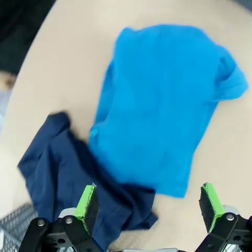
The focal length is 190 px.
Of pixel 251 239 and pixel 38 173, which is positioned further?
pixel 38 173

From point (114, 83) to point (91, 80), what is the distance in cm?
7.0

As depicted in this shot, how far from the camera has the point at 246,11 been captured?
0.283 m

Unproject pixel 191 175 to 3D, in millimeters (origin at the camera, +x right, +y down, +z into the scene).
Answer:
(121, 93, 333)

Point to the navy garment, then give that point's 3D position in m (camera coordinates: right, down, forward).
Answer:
[74, 181], at (-0.088, 0.094, 0.309)

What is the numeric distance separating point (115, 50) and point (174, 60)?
0.091 meters

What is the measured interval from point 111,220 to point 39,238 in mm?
234

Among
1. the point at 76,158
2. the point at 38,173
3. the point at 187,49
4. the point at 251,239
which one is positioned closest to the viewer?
the point at 251,239

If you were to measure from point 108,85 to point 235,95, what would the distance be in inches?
8.57

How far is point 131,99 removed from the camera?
10.99 inches

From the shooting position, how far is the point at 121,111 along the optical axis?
289 mm

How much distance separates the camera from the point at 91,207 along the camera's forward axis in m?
0.118

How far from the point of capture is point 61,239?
0.090 metres

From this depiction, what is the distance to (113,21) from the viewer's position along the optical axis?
1.051 ft

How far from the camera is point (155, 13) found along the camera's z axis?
0.309 m

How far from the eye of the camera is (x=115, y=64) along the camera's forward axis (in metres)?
0.279

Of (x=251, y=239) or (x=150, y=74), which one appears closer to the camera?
(x=251, y=239)

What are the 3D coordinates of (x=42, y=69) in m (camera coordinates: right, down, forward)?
(-0.168, -0.113, 0.346)
